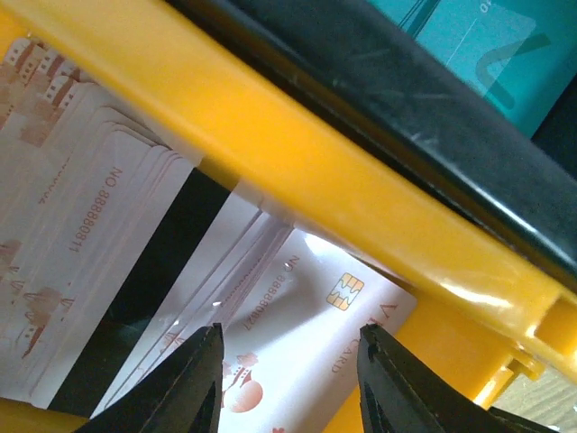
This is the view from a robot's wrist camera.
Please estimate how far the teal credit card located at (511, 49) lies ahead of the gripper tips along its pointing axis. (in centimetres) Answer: 4.2 centimetres.
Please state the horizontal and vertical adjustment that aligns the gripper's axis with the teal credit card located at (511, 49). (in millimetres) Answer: Right by 65 millimetres, up by 73 millimetres.
